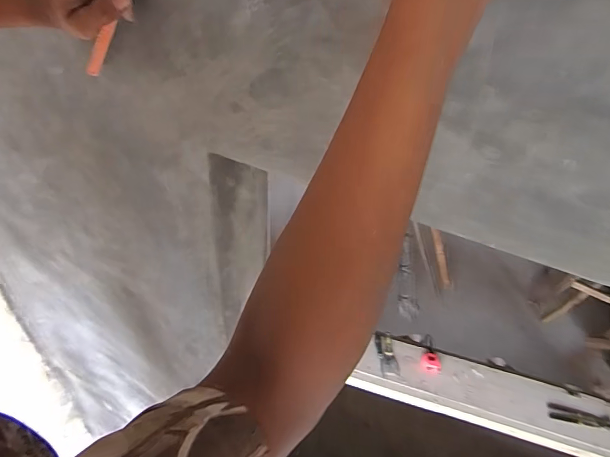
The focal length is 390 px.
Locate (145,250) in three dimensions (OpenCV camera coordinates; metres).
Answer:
(-0.277, 0.039, 0.672)

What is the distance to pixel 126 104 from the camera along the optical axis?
0.489 metres

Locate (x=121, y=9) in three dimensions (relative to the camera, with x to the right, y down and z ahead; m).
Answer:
(-0.175, -0.208, 0.368)

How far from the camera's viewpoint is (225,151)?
45.0 centimetres

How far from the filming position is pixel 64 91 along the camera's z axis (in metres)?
0.543

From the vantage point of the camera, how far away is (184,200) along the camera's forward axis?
21.17 inches

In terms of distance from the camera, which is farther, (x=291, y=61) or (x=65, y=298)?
(x=65, y=298)

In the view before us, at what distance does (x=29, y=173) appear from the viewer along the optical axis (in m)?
0.720

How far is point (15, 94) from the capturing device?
1.974 feet

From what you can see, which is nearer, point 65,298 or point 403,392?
point 65,298

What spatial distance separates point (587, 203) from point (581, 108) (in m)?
0.075

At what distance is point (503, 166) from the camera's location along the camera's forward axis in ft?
1.044

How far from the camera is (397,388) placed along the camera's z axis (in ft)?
5.120

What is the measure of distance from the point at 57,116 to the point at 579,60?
64.2 centimetres

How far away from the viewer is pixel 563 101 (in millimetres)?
276

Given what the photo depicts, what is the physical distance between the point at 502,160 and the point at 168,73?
0.345m

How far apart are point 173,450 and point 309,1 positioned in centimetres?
32.5

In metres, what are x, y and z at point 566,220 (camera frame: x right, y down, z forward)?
(0.210, -0.007, 0.318)

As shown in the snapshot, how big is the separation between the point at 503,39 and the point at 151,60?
13.51 inches

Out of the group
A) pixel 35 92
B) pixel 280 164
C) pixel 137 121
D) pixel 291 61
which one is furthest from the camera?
pixel 35 92

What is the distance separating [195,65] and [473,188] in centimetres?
30.1

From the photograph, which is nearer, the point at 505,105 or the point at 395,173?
the point at 395,173

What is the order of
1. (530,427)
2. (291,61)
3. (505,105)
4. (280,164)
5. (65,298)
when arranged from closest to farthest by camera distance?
(505,105), (291,61), (280,164), (65,298), (530,427)
